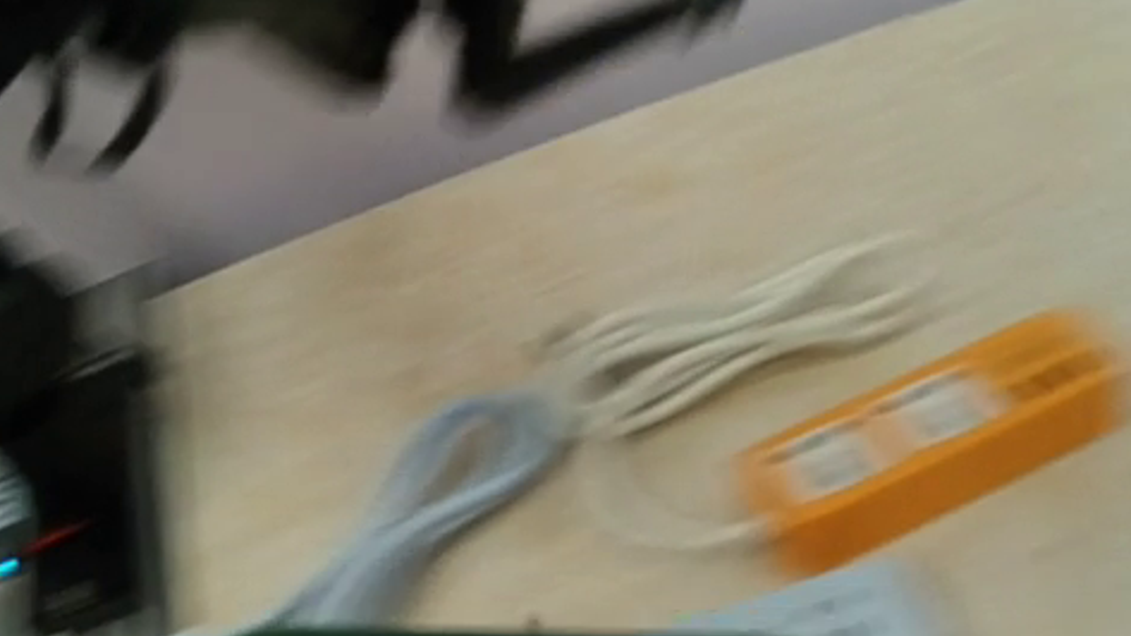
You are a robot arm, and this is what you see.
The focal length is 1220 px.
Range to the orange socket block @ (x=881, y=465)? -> 45 centimeters.
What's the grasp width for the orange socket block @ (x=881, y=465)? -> That'd be about 6 centimeters.
